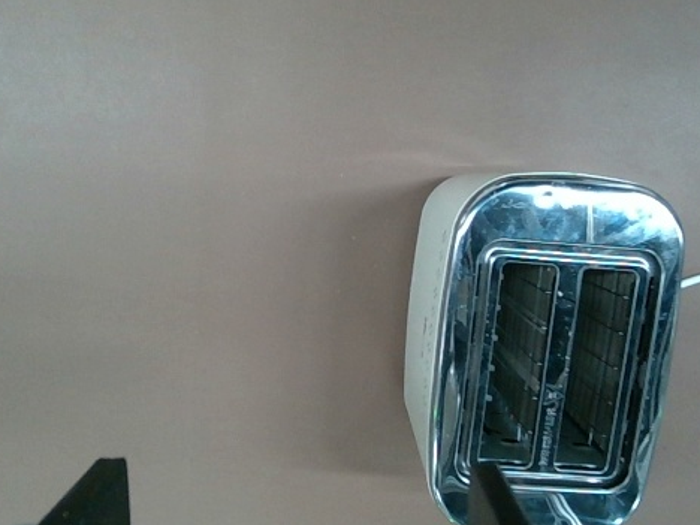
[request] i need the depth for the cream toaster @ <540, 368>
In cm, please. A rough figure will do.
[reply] 38 cm.
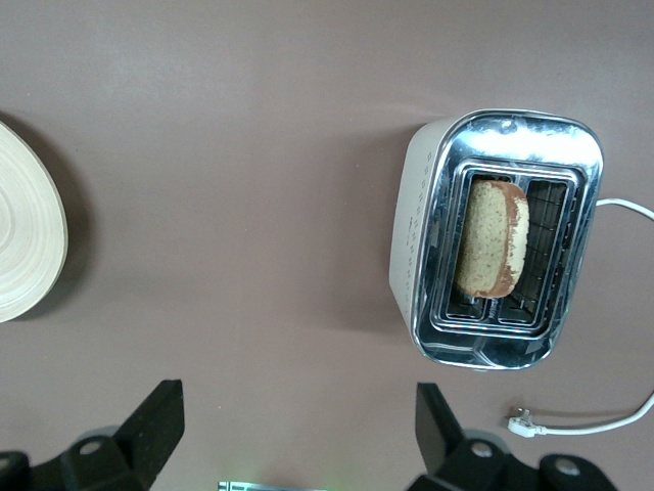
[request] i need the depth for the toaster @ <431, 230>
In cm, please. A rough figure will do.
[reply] 36 cm.
